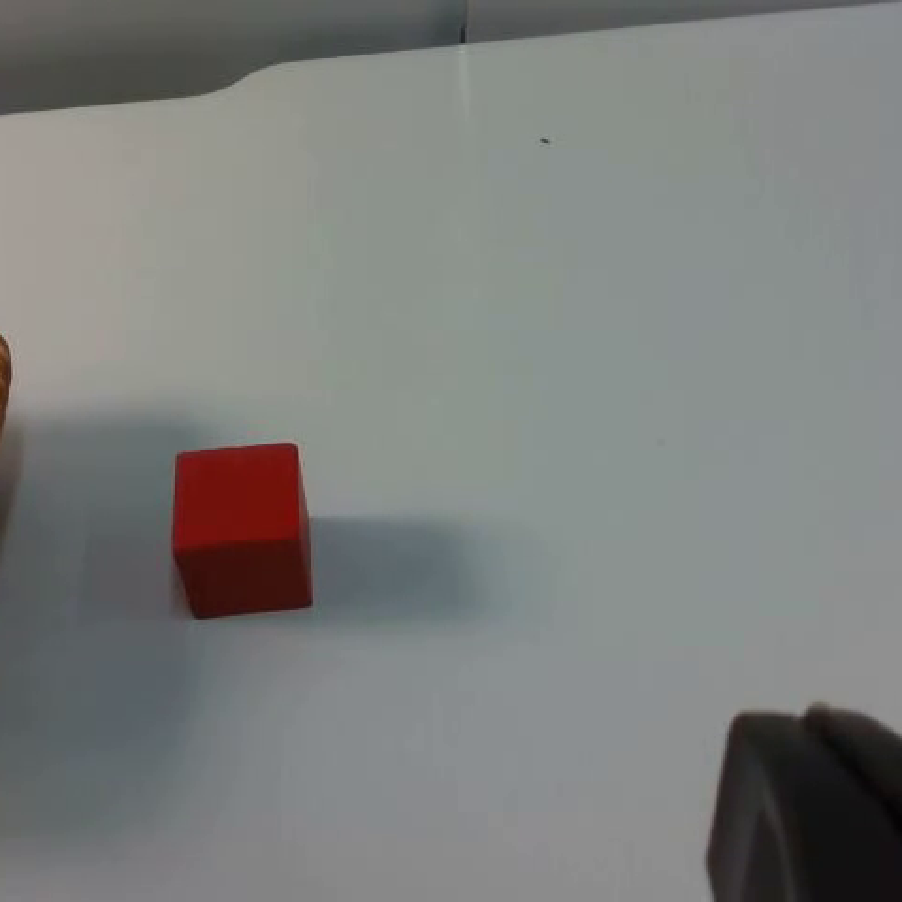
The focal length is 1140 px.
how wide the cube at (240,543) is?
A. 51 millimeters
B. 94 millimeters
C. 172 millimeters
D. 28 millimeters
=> A.
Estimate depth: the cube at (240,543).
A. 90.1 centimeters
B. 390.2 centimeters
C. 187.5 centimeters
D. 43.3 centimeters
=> D.
